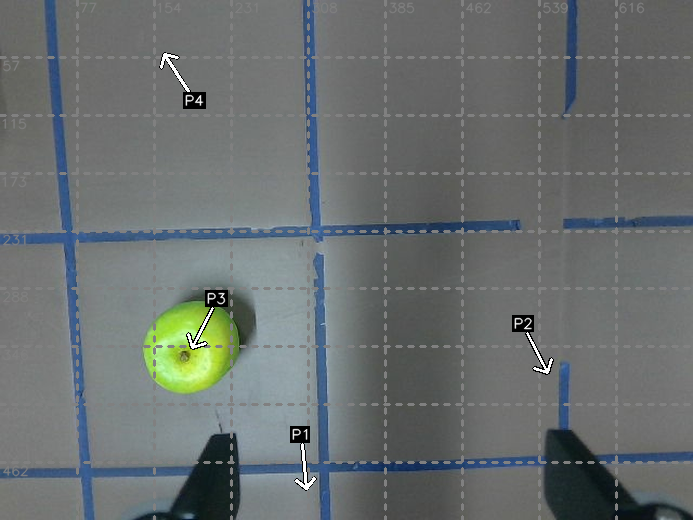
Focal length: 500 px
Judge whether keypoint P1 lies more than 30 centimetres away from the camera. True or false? true
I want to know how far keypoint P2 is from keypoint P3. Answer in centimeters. 33.9 centimetres
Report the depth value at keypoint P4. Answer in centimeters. 46.5 centimetres
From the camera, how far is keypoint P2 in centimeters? 49.7 centimetres
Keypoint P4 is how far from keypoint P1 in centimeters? 44.3 centimetres
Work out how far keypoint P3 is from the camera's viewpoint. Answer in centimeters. 42.9 centimetres
